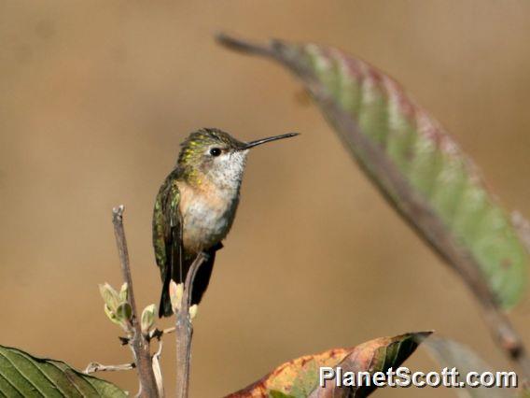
Prompt: Range to the hummingbird at column 198, row 206?
A. 75.2 cm B. 41.7 cm
Response: B

Prompt: whats closer to the camera the surface at column 458, row 159 or the surface at column 183, row 176
A. the surface at column 183, row 176 B. the surface at column 458, row 159
Response: B

Prompt: distance camera the surface at column 503, row 258
A. 20.0 cm B. 10.3 cm C. 38.9 cm
Response: A

Prompt: Is the surface at column 369, row 92 less than 10 cm away from where the picture was taken?
A. Yes B. No
Response: B

Prompt: Please estimate how far the hummingbird at column 198, row 206 lies from the surface at column 458, row 159.
A. 4.6 cm B. 2.1 cm C. 22.0 cm D. 10.0 cm
Response: C

